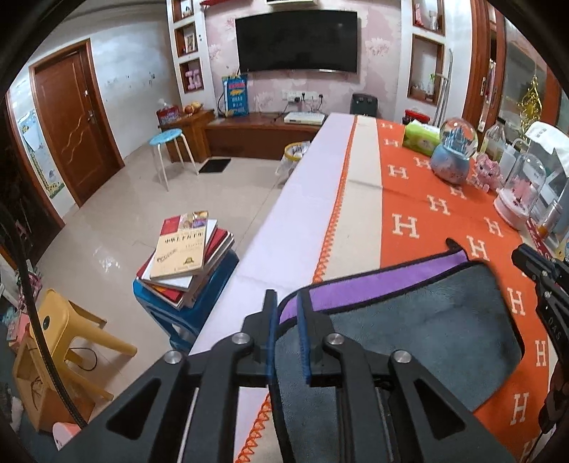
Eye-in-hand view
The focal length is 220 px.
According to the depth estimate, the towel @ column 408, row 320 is 0.19 m from the camera.
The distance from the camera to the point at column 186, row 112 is 1.84 m.
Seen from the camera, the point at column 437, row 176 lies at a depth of 0.40 m.
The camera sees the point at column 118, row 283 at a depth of 1.12 m.
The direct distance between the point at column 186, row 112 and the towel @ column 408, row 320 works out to 2.46 m.
